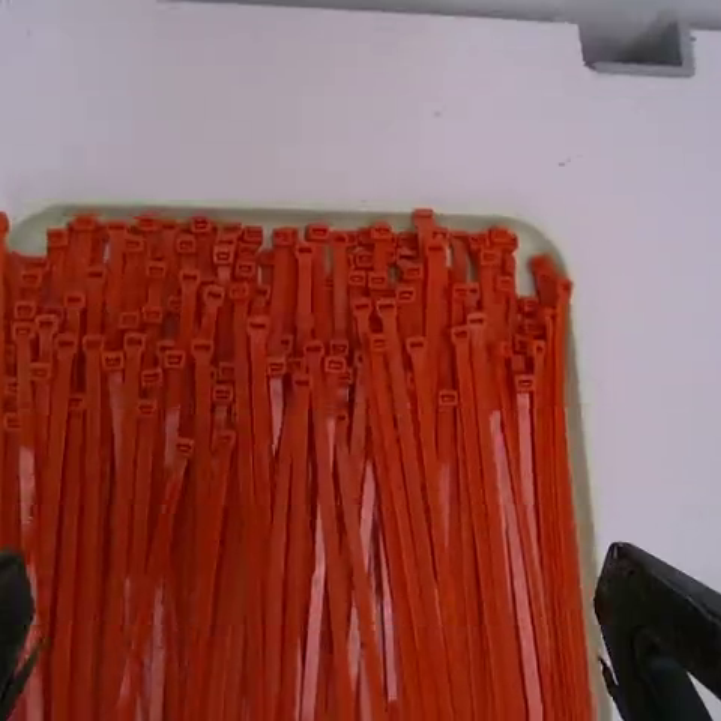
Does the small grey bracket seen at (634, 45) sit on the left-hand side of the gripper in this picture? no
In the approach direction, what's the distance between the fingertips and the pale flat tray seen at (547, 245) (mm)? Around 210 millimetres forward.
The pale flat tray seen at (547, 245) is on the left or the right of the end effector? Right, that's it.
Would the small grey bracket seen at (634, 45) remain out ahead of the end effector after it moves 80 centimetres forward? no
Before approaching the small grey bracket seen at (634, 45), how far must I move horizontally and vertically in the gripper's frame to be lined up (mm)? Go 186 millimetres right and 91 millimetres up.
